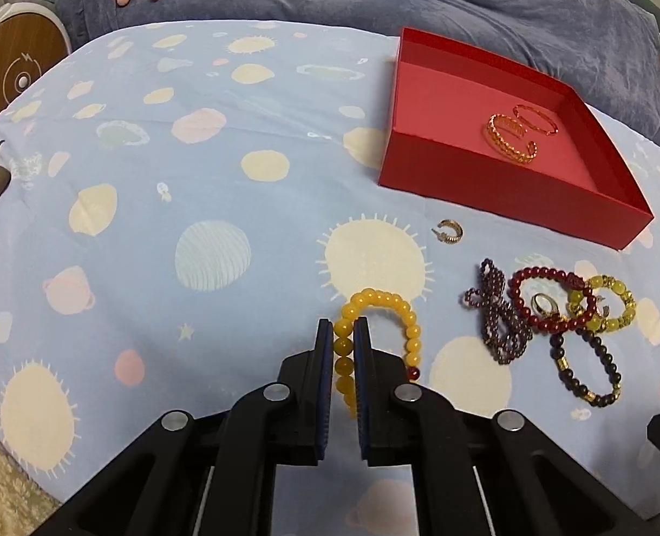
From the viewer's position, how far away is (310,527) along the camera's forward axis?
0.115m

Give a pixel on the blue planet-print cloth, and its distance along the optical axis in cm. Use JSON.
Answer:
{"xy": [125, 215], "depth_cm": 19.0}

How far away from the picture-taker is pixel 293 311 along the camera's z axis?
0.563 ft

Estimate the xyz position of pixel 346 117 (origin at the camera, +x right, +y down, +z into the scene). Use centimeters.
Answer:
(1.4, -13.0, 26.8)

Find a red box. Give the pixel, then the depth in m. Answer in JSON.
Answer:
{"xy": [499, 185], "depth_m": 0.198}

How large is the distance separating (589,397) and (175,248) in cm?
27.0

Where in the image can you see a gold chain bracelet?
(510,137)

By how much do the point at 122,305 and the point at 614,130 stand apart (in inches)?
26.41

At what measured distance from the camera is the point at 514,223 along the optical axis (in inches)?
8.71

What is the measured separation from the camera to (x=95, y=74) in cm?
30.1

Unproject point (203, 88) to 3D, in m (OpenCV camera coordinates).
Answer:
(-0.128, -0.175, 0.279)

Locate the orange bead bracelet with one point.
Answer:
(399, 310)

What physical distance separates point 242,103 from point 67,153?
174mm

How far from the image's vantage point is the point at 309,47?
350 mm

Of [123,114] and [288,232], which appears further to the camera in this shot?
[123,114]

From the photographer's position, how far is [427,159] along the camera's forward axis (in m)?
0.195

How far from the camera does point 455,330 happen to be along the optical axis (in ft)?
0.572

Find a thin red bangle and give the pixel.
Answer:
[537, 118]

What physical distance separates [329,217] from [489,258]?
0.108m

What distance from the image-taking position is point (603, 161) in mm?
247

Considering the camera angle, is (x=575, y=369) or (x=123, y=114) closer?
(x=575, y=369)

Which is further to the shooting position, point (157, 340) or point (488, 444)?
point (157, 340)
